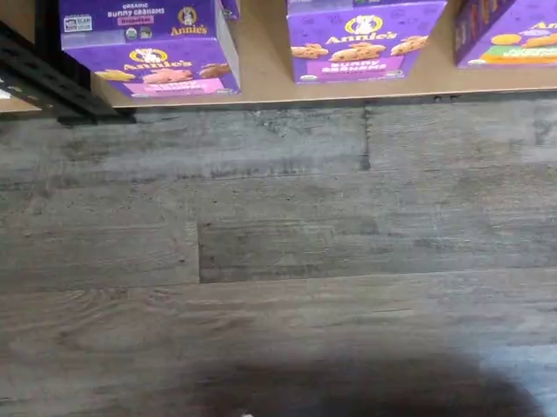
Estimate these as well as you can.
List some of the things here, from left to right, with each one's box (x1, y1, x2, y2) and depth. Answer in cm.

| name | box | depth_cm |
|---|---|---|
| purple snack box | [60, 0, 239, 98] | 47.4 |
| shelf | [93, 0, 557, 107] | 66.1 |
| purple snack box | [287, 0, 446, 83] | 51.4 |
| purple snack box | [456, 0, 557, 68] | 53.3 |

